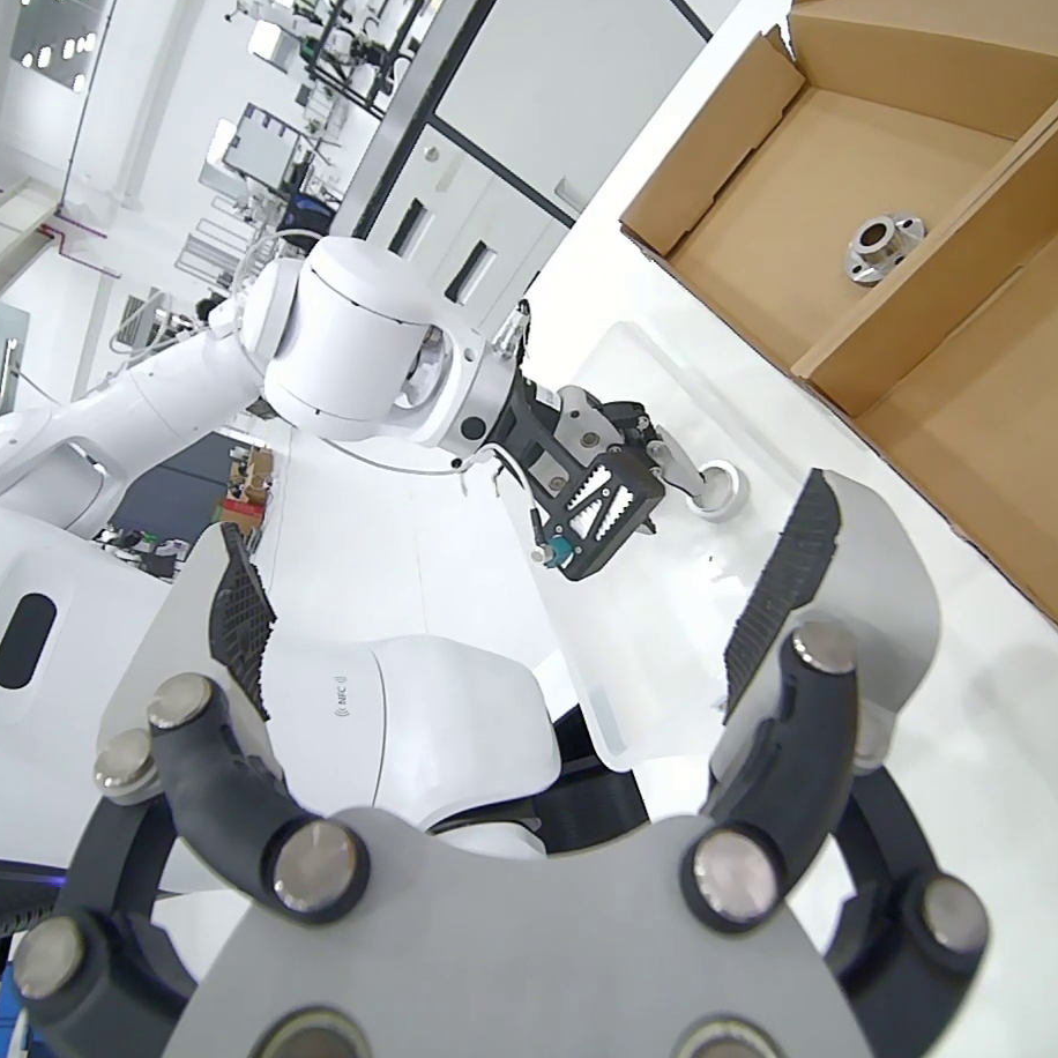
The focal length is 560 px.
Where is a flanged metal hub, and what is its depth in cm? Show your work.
Pixel: (879, 245)
Opposite edges: (848, 275), (909, 216)
Size in the image = √((909 - 848)² + (275 - 216)²) = 85 px
True size ≈ 5.6 cm
Distance = focal length × true size / size in the image = 560 × 5.6 / 85 = 36.9 cm
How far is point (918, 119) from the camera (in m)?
0.400
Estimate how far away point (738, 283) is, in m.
0.499
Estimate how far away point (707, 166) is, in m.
0.537
